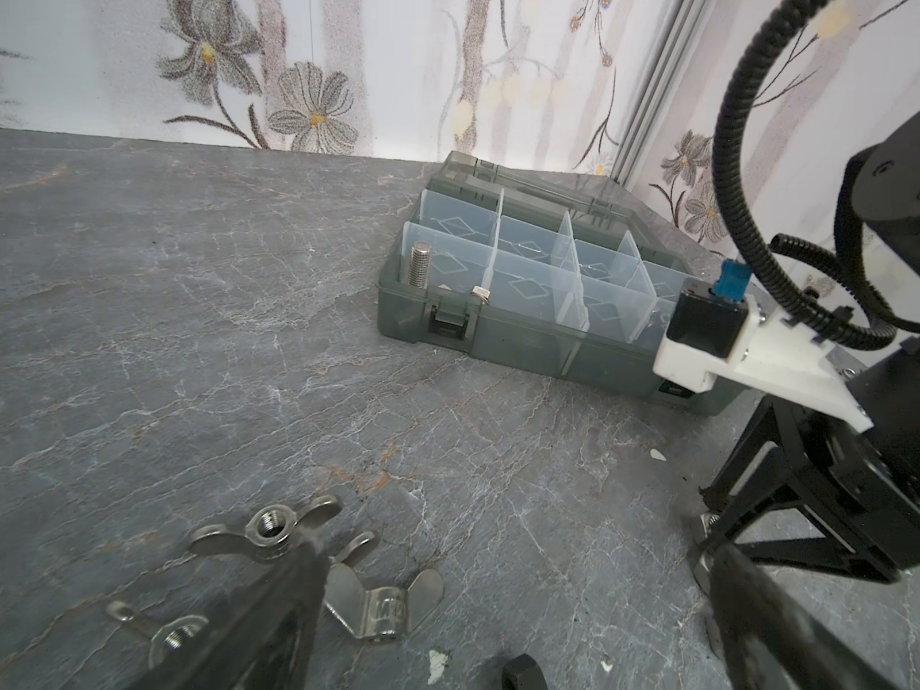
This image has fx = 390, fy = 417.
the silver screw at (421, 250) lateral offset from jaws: Left by 0.067 meters
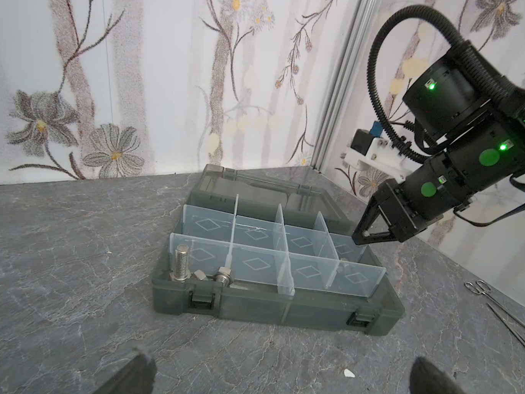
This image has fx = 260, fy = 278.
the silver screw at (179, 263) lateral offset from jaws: Left by 0.113 meters
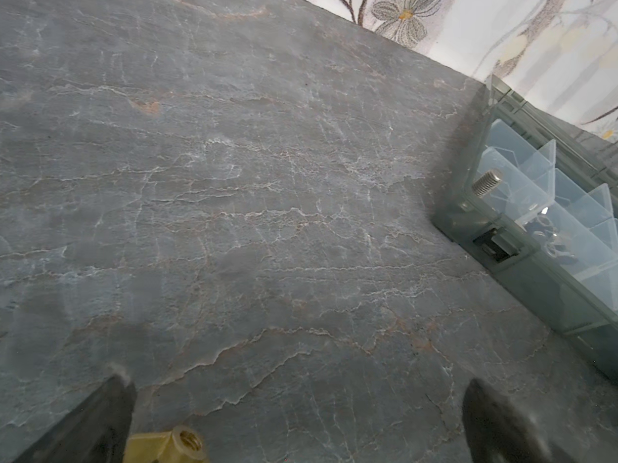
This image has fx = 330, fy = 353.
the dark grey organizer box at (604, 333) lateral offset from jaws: Right by 0.244 meters
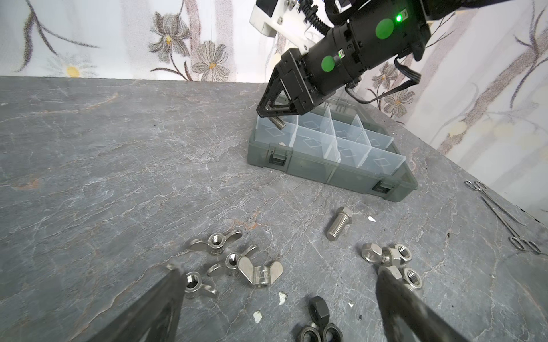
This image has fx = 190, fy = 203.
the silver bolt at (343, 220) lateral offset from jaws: Right by 0.095 meters
